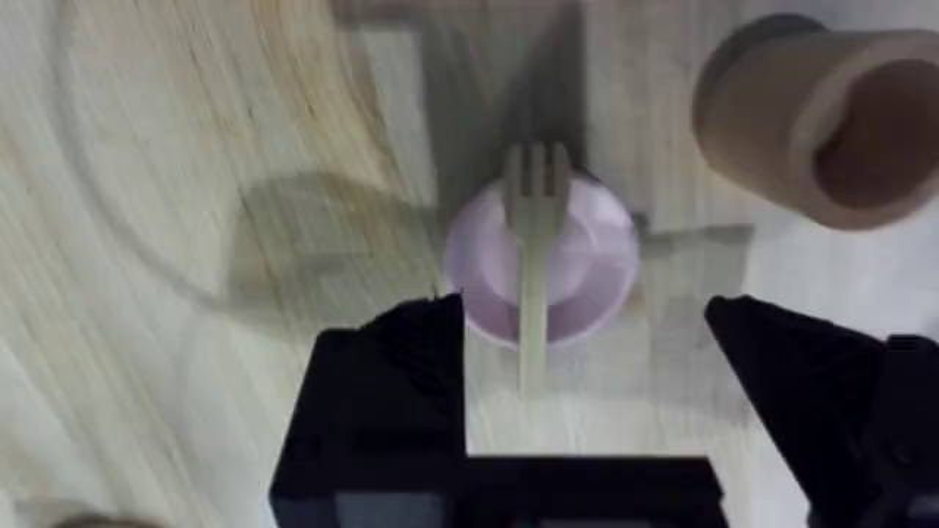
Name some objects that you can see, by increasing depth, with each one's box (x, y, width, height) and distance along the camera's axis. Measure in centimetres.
wooden fork: [503, 144, 68, 252]; 19.5 cm
brown cup: [694, 26, 245, 204]; 20.0 cm
pink bowl: [443, 175, 197, 173]; 22.4 cm

